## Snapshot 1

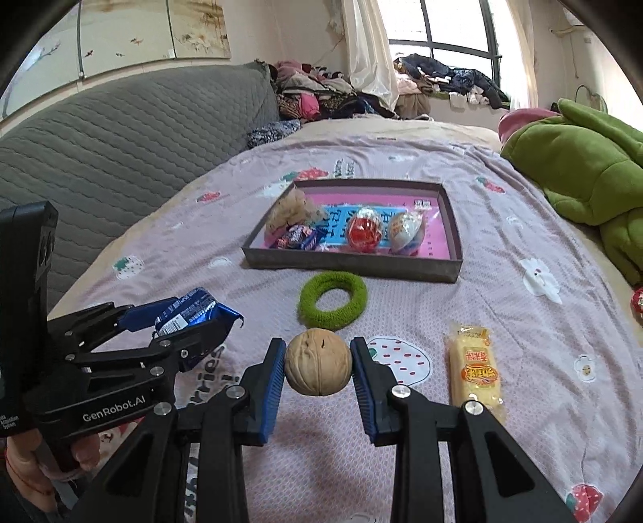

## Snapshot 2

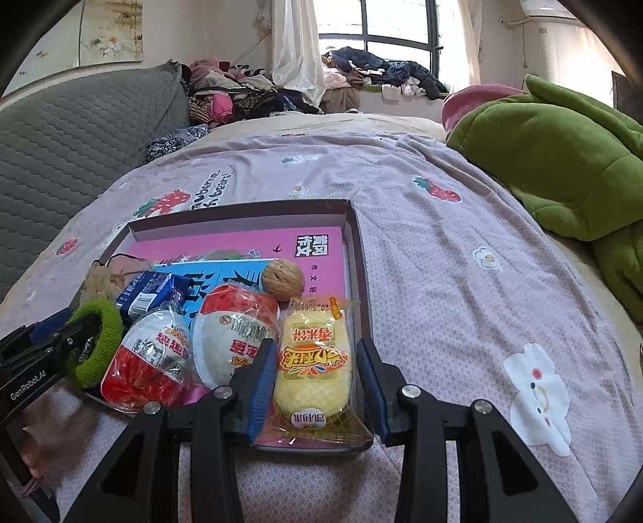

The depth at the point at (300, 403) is 9 cm.
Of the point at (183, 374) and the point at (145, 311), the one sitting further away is the point at (145, 311).
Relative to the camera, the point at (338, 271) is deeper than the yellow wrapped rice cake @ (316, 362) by 10 cm.
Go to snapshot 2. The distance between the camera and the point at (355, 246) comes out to 21 cm.
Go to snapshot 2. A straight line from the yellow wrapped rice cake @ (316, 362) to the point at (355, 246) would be 12 cm long.
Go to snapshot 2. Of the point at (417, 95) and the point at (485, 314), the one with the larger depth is the point at (417, 95).
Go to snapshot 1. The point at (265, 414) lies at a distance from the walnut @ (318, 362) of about 4 cm.
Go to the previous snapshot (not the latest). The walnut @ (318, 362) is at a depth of 10 cm.
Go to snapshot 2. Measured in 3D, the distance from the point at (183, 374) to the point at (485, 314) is 22 cm.
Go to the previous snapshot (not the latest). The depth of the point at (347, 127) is 112 cm.
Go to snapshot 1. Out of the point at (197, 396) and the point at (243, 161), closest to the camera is the point at (197, 396).
